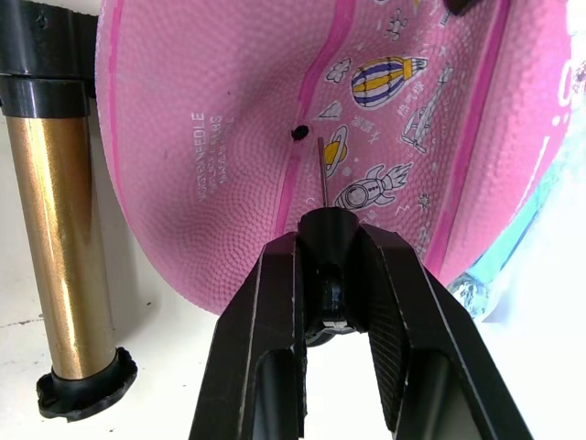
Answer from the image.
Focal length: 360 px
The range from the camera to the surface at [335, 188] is 5.0 in.
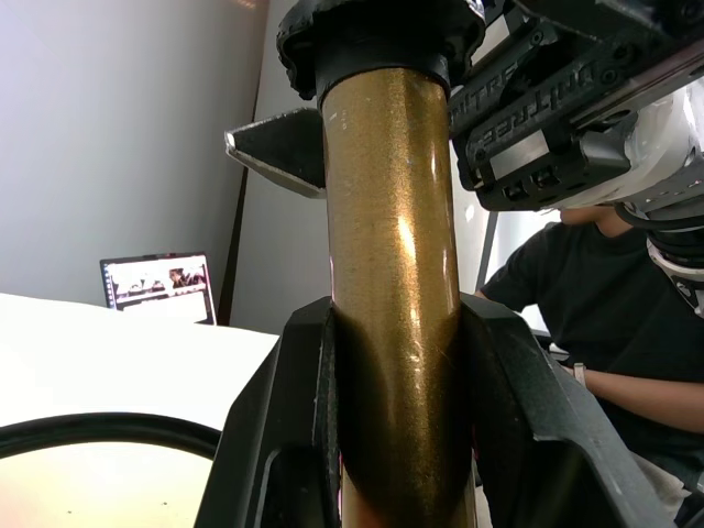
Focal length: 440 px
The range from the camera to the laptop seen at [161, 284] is 41.7 in.
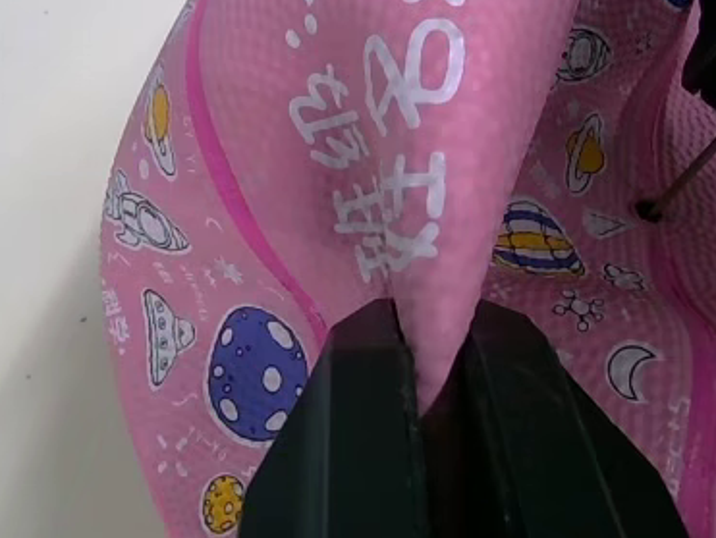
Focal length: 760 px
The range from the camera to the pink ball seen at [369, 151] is 3.5 in.
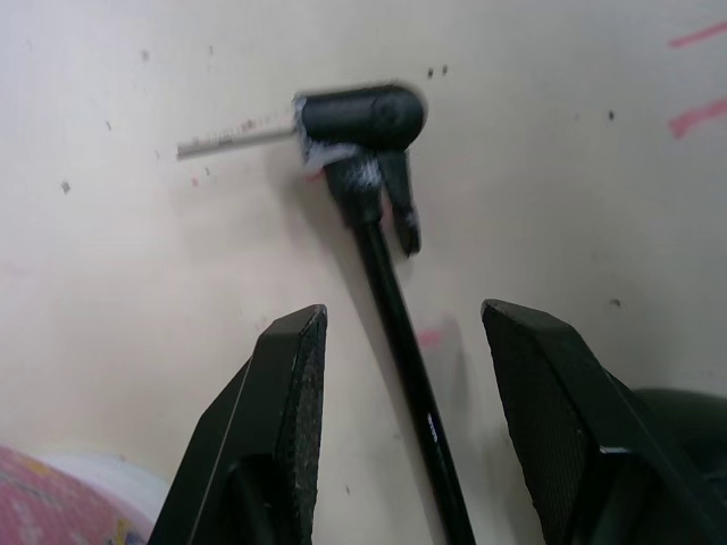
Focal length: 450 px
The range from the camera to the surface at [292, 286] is 4.8 in.
